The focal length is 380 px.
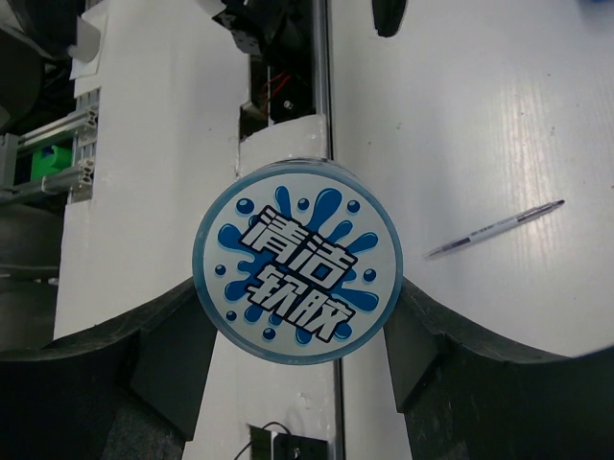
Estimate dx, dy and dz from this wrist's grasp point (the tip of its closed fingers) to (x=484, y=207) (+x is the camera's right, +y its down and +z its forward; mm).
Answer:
(184, -40, 248)

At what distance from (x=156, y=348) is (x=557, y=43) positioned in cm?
47.1

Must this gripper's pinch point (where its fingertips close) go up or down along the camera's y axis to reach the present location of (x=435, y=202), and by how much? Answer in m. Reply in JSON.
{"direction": "up", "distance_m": 0.047}

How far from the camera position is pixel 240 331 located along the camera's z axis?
0.118m

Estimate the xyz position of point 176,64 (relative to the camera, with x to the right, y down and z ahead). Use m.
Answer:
(-0.249, -0.291, 0.668)

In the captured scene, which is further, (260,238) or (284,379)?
(284,379)

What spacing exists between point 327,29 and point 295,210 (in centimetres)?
50.1

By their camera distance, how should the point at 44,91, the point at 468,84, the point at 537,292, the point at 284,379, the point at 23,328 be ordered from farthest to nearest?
the point at 44,91
the point at 23,328
the point at 284,379
the point at 468,84
the point at 537,292

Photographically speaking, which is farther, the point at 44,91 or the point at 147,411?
the point at 44,91

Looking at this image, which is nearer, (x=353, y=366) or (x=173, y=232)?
(x=353, y=366)

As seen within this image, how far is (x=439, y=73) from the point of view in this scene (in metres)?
0.442

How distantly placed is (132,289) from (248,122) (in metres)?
0.346

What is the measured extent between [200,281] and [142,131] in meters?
0.664

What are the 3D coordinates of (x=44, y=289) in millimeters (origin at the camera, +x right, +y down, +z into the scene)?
(-742, 172, 1019)

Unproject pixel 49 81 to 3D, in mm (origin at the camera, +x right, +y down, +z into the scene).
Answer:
(-1615, -883, 2259)

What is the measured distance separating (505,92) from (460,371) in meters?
0.420

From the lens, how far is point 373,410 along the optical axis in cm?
42.1

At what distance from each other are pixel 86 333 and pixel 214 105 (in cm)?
58.1

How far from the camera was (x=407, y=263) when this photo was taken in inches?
16.82

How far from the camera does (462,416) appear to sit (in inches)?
2.57

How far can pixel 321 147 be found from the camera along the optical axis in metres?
0.497

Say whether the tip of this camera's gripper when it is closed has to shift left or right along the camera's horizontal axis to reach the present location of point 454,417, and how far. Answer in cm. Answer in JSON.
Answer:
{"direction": "right", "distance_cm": 3.1}

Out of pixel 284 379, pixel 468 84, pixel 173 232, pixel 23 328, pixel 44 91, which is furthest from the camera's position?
pixel 44 91

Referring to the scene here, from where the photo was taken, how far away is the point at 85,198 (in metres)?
0.739

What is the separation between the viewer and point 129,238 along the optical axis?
2.168 feet

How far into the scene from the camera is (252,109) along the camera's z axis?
1.869 ft

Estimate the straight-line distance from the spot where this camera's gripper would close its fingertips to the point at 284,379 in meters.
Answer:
0.371
